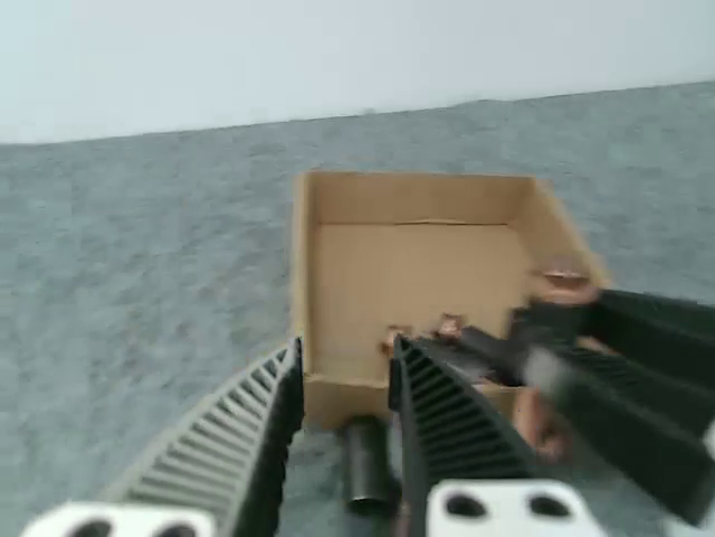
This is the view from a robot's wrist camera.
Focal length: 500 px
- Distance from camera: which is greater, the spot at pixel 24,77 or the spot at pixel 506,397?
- The spot at pixel 24,77.
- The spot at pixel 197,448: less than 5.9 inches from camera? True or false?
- True.
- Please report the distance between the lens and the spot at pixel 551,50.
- 22.3 inches.
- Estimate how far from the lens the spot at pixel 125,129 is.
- 19.1 inches.
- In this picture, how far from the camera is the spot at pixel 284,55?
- 19.1 inches.
